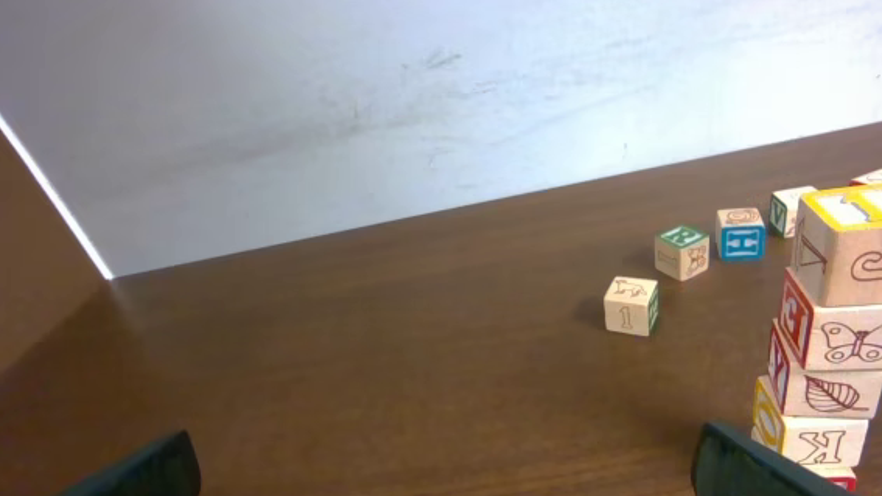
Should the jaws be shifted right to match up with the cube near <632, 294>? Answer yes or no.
yes
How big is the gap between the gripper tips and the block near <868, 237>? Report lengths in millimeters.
153
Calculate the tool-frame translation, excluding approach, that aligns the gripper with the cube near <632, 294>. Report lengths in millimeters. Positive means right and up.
[128, -95]
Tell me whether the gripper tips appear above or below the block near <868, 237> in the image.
below
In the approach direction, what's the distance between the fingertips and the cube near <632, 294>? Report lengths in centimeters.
24.0
